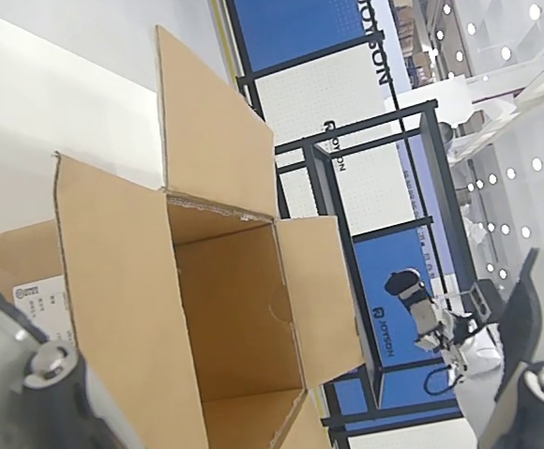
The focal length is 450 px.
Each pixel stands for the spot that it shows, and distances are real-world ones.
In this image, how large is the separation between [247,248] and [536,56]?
580.1cm

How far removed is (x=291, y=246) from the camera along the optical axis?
59.5 cm

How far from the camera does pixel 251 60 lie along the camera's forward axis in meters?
3.420

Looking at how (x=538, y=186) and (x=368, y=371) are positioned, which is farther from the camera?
(x=538, y=186)

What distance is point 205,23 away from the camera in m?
3.023

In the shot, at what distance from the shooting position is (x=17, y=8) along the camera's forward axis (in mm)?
1362

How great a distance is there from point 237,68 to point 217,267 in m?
3.127

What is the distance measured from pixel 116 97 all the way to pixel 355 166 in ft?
9.384

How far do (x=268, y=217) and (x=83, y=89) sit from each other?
0.253 meters

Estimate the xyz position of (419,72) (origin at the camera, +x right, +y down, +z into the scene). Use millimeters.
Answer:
(1923, -1984, 5748)

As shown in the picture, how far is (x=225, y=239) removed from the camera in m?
0.589

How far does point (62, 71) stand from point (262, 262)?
310mm

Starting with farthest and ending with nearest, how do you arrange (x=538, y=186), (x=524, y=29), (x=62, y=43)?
1. (x=538, y=186)
2. (x=524, y=29)
3. (x=62, y=43)

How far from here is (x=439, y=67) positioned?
5.753 metres

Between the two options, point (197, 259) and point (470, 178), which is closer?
point (197, 259)

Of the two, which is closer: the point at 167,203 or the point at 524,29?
the point at 167,203

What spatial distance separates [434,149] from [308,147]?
33.2cm

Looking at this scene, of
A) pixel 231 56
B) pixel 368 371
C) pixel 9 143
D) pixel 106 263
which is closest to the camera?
pixel 106 263

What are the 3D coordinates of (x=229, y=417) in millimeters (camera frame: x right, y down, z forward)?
(-48, 216, 501)

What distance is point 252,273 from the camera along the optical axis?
0.581 m

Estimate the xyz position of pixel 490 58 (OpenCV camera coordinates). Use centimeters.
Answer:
(281.7, -215.6, 560.3)

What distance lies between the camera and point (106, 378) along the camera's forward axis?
19.4cm

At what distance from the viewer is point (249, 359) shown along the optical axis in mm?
583
